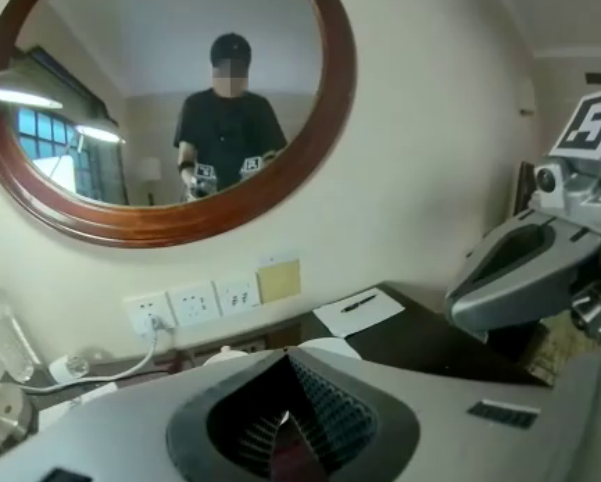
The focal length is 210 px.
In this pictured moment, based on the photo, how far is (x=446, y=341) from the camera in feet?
1.289

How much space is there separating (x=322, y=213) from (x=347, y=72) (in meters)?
0.336

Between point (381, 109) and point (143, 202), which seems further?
point (381, 109)

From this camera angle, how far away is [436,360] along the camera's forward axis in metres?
0.350

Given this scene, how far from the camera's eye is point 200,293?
393mm

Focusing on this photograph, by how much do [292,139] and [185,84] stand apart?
0.221 metres

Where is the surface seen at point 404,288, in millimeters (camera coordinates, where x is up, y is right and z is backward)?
(-175, 390, -733)

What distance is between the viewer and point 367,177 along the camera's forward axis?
20.28 inches

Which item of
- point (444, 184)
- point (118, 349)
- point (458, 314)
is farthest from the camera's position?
point (444, 184)

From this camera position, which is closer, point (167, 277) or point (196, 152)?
point (196, 152)

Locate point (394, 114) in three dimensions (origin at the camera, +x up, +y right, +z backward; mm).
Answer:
(348, 264, -504)

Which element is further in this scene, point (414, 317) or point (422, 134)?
point (422, 134)

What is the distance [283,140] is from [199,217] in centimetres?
21.5

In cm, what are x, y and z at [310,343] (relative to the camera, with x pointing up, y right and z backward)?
(-21.2, 2.2, -40.4)

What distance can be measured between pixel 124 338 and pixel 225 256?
0.297 metres

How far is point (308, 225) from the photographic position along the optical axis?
1.560 feet

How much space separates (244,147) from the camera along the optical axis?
35.4 centimetres

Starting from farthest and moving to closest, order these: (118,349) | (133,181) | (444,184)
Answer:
(444,184) > (118,349) > (133,181)

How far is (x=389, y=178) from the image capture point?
0.551 metres

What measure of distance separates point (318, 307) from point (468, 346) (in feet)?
1.237

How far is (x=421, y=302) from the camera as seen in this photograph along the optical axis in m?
0.836

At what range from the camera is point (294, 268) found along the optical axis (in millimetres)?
489

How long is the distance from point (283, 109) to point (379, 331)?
20.35 inches
